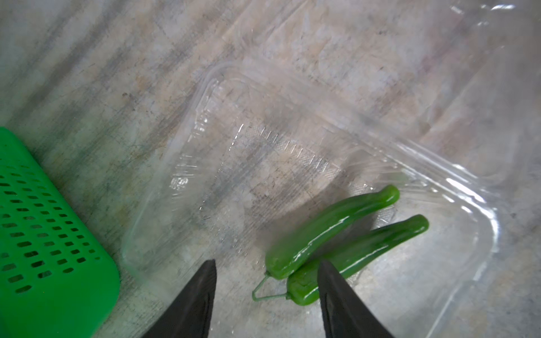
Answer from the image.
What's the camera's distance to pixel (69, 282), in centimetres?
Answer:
12.7 centimetres, roughly.
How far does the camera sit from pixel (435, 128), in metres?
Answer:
Looks like 0.145 metres.
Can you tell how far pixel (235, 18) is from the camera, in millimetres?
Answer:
Roughly 159 millimetres.
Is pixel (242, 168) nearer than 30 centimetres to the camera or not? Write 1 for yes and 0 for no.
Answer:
1
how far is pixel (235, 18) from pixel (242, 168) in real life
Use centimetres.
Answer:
Around 11.8 centimetres.
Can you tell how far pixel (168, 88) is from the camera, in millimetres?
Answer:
The camera is 165 millimetres from pixel (168, 88).
